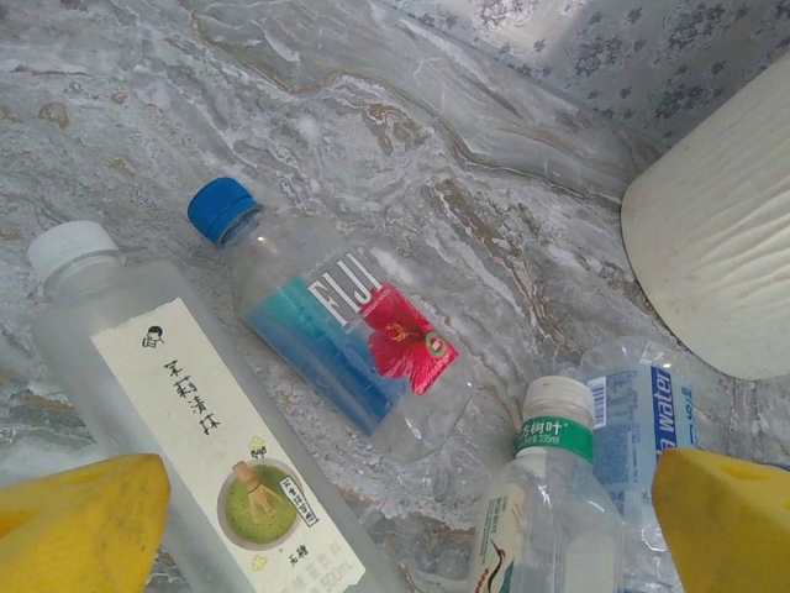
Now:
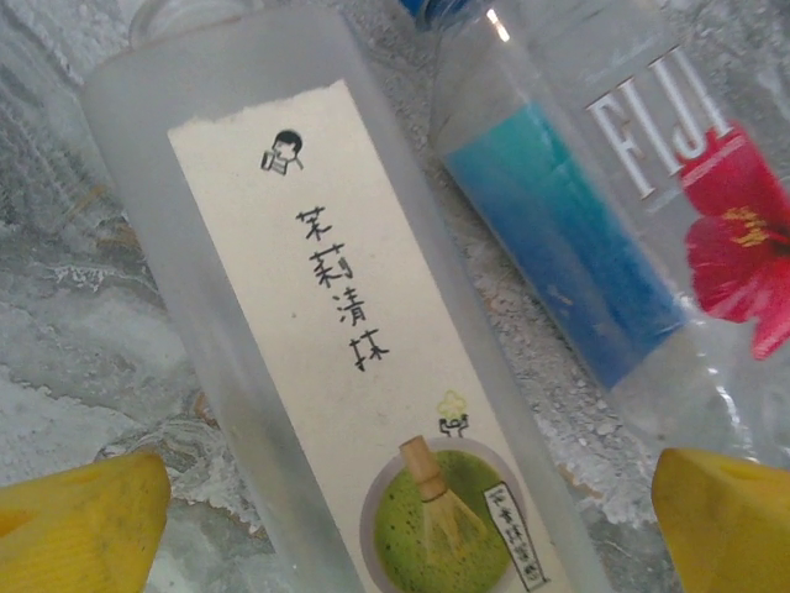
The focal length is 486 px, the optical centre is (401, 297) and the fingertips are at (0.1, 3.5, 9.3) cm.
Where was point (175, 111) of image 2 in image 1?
[93, 326]
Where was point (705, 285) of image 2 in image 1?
[381, 363]
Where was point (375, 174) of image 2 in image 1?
[202, 340]
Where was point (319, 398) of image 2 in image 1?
[187, 452]
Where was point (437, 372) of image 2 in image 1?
[247, 428]
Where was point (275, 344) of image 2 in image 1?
[161, 430]
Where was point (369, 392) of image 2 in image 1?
[213, 444]
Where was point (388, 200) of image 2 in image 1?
[210, 351]
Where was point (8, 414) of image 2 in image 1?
out of view
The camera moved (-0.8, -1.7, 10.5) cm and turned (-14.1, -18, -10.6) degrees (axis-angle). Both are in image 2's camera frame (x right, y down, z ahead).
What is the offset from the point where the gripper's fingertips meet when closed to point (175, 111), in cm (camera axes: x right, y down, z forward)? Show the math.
Same point in image 1: (93, 326)
Lens distortion: small
With the camera's turn undone = (93, 326) rotated by (14.1, 18, 10.6) degrees = (282, 171)
Disparity in x = 282 - 175 = 107 px
Pixels from centre = 282 - 401 = -119 px
Depth = (focal length × move right - pixels from centre × move ahead) / disparity = (486 × (-0.8) - (-119) × 10.5) / 107 = (-388.8 - (-1249.5)) / 107 = 860.7 / 107 = 8.0 cm
Right of the camera = (x - centre x) × depth / focal length = (175 - 401) × 8.0 / 486 = -3.7 cm
Down from the camera = (y - centre y) × depth / focal length = (111 - 297) × 8.0 / 486 = -3.1 cm
Offset = (right, down, depth) - fingertips = (-3.7, -3.1, 8.0) - (0.1, 3.5, 9.3) = (-3.8, -6.6, -1.3) cm
Is that point where the fingertips would close? no
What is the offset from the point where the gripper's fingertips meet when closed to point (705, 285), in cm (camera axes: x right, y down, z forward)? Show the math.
Same point in image 1: (381, 363)
Lens distortion: small
With the camera's turn undone = (381, 363) rotated by (14.1, 18, 10.6) degrees = (536, 252)
Disparity in x = 536 - 705 = -169 px
Pixels from centre = 536 - 401 = 135 px
Depth = (focal length × move right - pixels from centre × move ahead) / disparity = (486 × (-0.8) - 135 × 10.5) / (-169) = (-388.8 - 1417.5) / (-169) = -1806.3 / (-169) = 10.7 cm
Right of the camera = (x - centre x) × depth / focal length = (705 - 401) × 10.7 / 486 = 6.7 cm
Down from the camera = (y - centre y) × depth / focal length = (285 - 297) × 10.7 / 486 = -0.3 cm
Offset = (right, down, depth) - fingertips = (6.7, -0.3, 10.7) - (0.1, 3.5, 9.3) = (6.6, -3.8, 1.4) cm
Is that point where the fingertips would close? no
